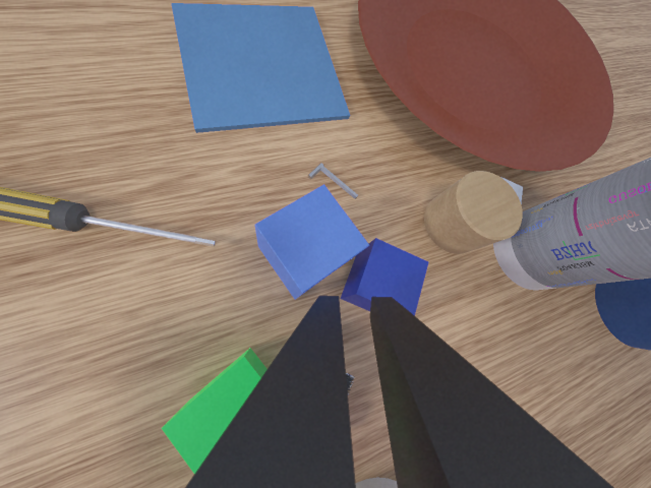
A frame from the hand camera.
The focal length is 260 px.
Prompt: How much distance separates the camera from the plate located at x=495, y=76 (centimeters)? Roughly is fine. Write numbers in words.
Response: twenty-four centimetres

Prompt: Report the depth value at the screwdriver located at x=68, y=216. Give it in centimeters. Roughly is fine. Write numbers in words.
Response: thirteen centimetres

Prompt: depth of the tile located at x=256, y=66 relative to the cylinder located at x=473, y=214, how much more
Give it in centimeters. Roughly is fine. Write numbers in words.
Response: four centimetres

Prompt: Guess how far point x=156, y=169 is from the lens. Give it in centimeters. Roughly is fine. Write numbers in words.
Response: sixteen centimetres

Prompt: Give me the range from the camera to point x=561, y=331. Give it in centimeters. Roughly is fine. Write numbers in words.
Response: eighteen centimetres

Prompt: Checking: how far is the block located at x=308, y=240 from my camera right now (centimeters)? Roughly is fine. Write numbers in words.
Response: twelve centimetres

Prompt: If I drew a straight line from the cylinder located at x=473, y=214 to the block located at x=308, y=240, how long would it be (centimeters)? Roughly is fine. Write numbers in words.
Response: ten centimetres

